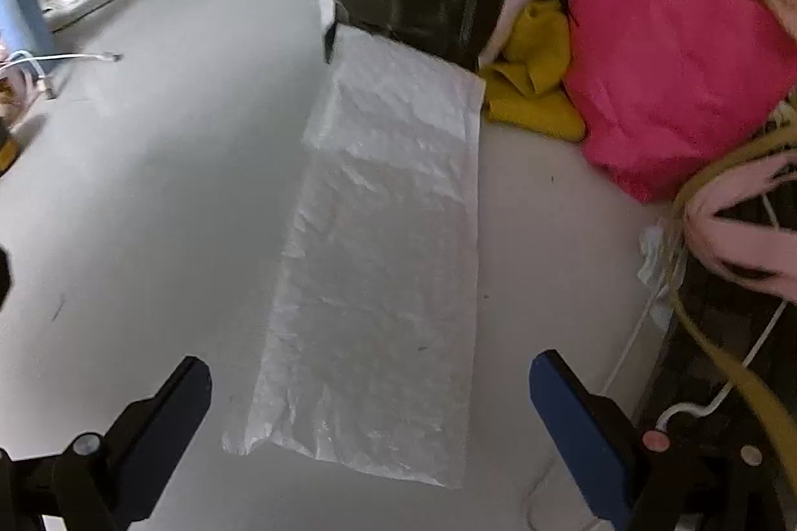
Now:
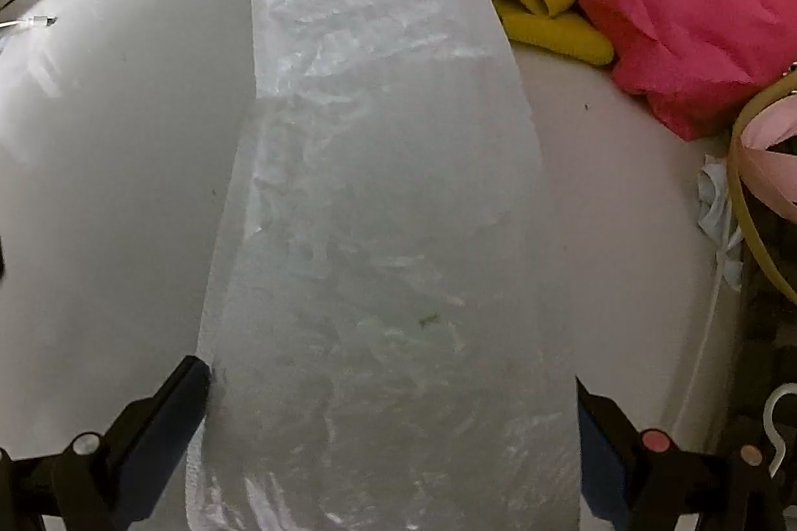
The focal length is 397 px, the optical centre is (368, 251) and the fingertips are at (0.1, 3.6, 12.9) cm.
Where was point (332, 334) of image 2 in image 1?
[342, 346]
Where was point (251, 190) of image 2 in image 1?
[297, 228]
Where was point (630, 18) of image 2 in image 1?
[595, 104]
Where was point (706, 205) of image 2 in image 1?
[644, 260]
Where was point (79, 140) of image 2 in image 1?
[148, 172]
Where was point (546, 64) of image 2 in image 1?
[525, 140]
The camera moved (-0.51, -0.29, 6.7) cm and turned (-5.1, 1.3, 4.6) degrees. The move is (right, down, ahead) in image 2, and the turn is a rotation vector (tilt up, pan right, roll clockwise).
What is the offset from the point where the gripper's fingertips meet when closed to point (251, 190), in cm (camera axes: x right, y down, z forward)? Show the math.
Match in image 1: (297, 228)
Lens distortion: too large to triangulate
Estimated depth ≈ 14.3 cm
Right of the camera ≈ -4.4 cm
Down from the camera ≈ -2.3 cm
From the fingertips = (right, down, depth) - fingertips = (-4.4, -2.3, 14.3) - (0.1, 3.6, 12.9) = (-4.5, -5.9, 1.4) cm
Between the fingers? no
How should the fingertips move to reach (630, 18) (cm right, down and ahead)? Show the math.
Match in image 1: (595, 104)
Lens distortion: too large to triangulate
Estimated depth ≈ 17.1 cm
Right of the camera ≈ 16.0 cm
Down from the camera ≈ -14.2 cm
From the fingertips = (right, down, depth) - fingertips = (16.0, -14.2, 17.1) - (0.1, 3.6, 12.9) = (15.9, -17.8, 4.2) cm
Between the fingers? no
